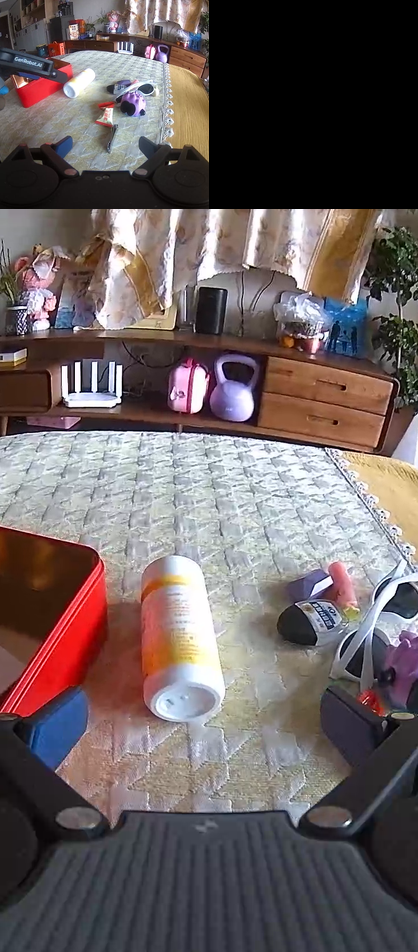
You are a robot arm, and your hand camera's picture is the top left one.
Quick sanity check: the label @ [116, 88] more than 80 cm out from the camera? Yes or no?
no
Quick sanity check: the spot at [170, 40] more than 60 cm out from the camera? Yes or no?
yes
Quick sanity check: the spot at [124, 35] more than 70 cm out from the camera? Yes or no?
yes
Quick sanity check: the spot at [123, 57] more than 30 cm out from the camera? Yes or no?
yes
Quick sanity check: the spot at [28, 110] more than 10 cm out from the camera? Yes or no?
yes
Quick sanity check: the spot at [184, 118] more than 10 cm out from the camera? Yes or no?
yes
